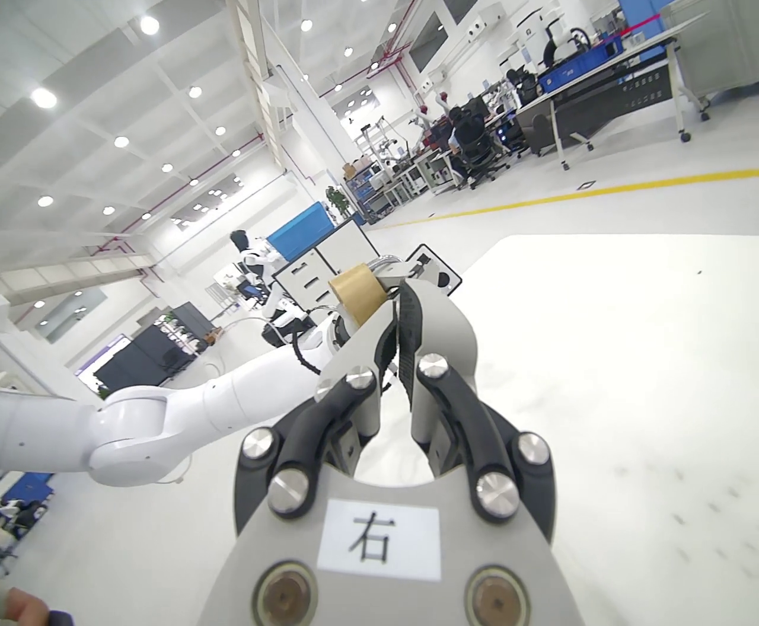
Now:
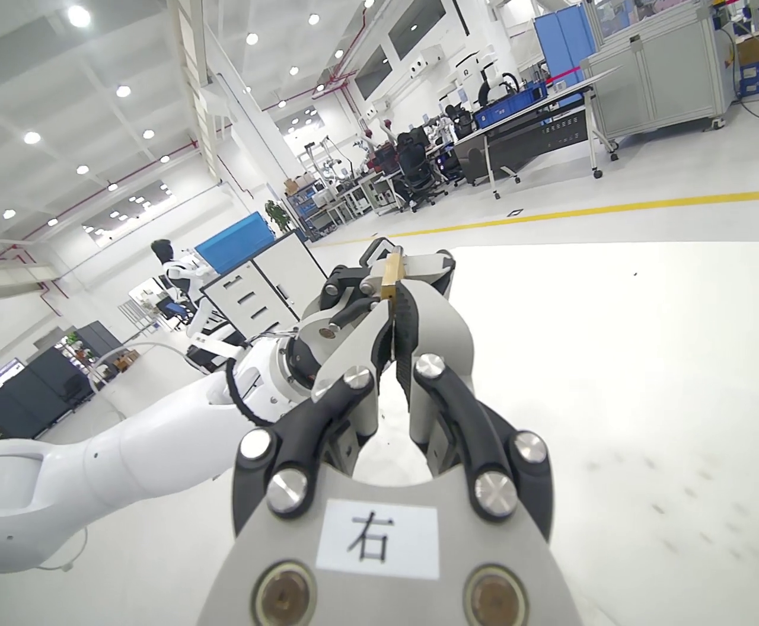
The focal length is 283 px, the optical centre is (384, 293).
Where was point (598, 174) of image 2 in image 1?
[685, 137]
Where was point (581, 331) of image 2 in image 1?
[633, 334]
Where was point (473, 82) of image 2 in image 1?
[537, 42]
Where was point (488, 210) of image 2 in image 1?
[555, 184]
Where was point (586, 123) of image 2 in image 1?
[669, 79]
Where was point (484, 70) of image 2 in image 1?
[549, 27]
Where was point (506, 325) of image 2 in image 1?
[554, 323]
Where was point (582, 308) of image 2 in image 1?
[637, 308]
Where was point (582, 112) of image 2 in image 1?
[665, 67]
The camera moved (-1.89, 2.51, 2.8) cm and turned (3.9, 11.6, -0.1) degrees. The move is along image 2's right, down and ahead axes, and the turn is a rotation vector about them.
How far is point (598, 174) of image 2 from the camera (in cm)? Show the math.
In image 1: (685, 137)
Lens distortion: too large to triangulate
Depth ≈ 219.3 cm
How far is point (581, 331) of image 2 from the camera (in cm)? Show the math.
In image 1: (633, 334)
Lens distortion: too large to triangulate
Depth ≈ 33.2 cm
